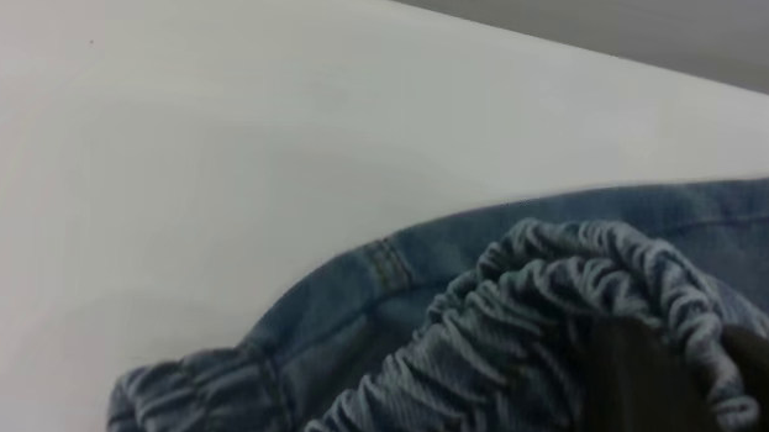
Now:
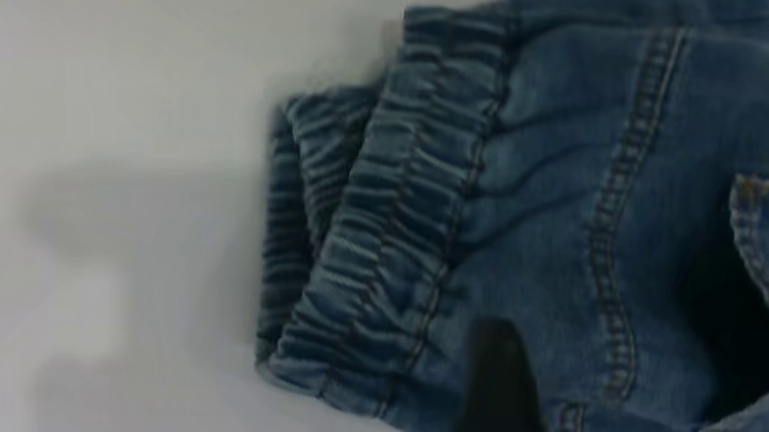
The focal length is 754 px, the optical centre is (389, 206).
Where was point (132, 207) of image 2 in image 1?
out of view
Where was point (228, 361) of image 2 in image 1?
out of view
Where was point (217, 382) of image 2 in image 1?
out of view
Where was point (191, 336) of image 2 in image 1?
out of view
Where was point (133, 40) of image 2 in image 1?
out of view
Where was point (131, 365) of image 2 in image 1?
out of view
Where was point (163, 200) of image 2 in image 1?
out of view
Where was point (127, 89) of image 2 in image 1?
out of view
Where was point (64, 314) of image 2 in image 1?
out of view
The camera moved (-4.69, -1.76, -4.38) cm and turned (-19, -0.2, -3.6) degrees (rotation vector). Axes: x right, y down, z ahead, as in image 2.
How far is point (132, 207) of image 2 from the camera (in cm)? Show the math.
Same point in image 1: out of view, so can't triangulate
Depth by eye: about 26.6 cm
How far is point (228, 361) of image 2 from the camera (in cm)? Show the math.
Same point in image 1: out of view, so can't triangulate
Depth by eye: about 26.7 cm
